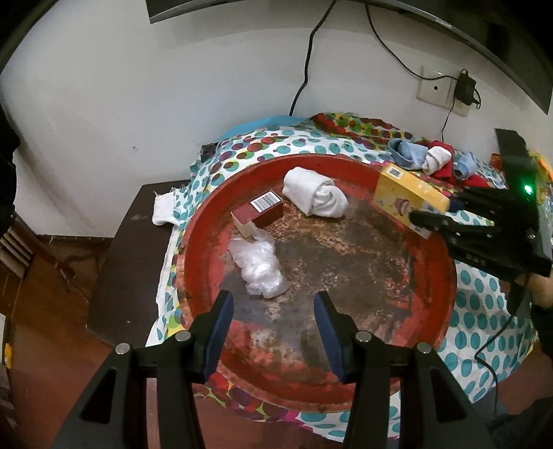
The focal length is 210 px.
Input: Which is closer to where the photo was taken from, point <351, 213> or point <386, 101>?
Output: point <351, 213>
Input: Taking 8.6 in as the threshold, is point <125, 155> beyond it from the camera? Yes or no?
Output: yes
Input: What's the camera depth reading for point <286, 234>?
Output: ~10.7 in
